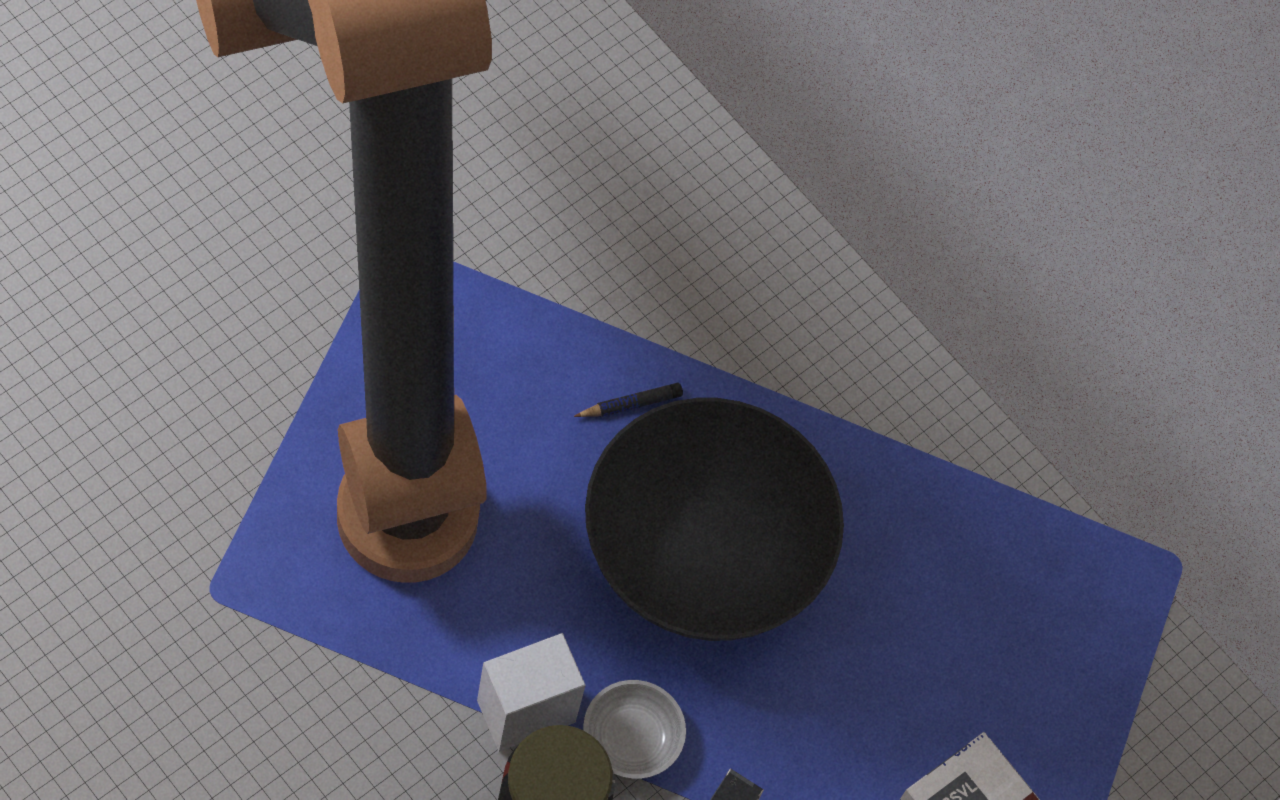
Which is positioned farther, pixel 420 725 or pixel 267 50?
pixel 267 50

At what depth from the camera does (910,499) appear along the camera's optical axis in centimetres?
215.8

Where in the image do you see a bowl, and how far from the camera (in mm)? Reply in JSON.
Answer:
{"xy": [714, 519], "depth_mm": 2128}

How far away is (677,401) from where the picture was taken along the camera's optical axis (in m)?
2.090

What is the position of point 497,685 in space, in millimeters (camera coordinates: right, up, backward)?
(-103, -206, -1963)

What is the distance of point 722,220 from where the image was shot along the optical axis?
224.8cm

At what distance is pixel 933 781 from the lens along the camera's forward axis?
1.865 meters

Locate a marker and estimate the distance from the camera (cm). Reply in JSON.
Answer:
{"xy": [633, 401], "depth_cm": 215.5}

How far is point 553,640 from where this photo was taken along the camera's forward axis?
1.983 m

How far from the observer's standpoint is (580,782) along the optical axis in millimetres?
1883

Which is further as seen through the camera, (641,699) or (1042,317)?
(1042,317)

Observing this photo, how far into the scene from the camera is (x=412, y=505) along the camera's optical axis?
1978 mm

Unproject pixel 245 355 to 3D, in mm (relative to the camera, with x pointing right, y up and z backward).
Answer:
(-311, 35, -2149)

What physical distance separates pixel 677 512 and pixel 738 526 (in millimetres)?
49

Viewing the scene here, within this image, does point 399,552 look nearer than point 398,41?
No

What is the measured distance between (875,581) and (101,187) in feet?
2.285

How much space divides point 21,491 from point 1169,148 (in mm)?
1561

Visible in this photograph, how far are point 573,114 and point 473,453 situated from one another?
16.18 inches

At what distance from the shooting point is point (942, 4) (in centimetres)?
319.6
